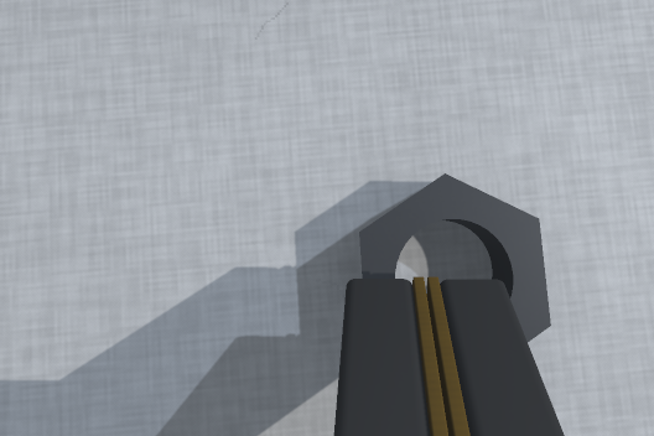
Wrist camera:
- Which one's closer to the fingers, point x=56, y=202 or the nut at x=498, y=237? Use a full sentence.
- Of the nut at x=498, y=237 and point x=56, y=202, the fingertips are closer to the nut at x=498, y=237.
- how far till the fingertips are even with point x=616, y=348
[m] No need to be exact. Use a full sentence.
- Depth-wise, along the approach, point x=616, y=348 lies in front of the fingers by 0.02 meters.
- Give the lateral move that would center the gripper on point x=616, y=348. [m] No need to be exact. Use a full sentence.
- Measured left/right from the fingertips, point x=616, y=348 sits 0.05 meters to the right.
